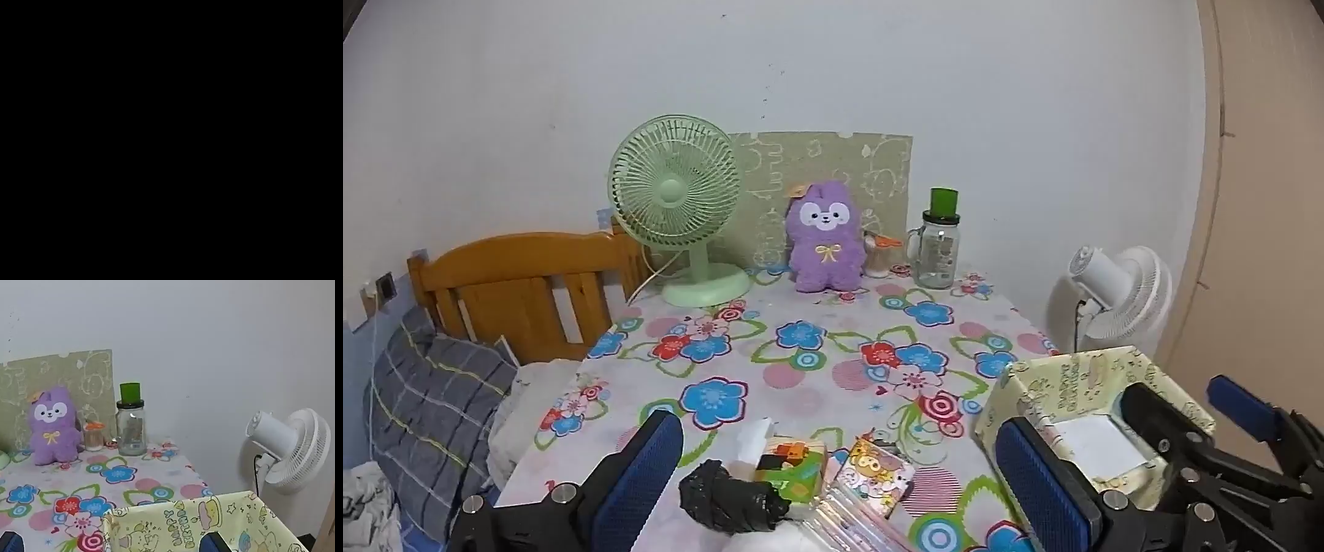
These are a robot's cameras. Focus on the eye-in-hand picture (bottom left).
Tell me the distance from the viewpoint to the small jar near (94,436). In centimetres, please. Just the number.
69.5
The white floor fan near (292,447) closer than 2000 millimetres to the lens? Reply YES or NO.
YES
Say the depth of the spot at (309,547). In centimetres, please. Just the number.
120.7
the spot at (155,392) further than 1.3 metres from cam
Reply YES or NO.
NO
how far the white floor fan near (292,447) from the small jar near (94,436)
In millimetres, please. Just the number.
585
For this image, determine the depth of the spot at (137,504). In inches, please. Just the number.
17.9
